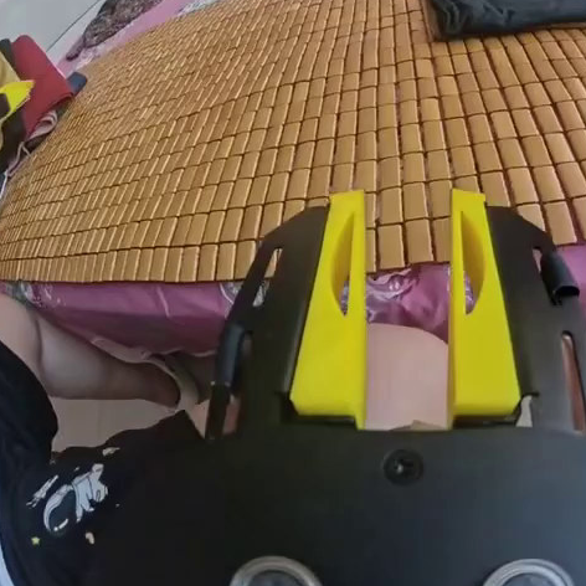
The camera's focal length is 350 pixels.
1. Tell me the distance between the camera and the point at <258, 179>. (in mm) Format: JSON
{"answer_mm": 378}
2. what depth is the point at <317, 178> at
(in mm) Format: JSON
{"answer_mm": 342}
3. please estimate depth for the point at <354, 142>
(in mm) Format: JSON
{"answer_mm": 338}
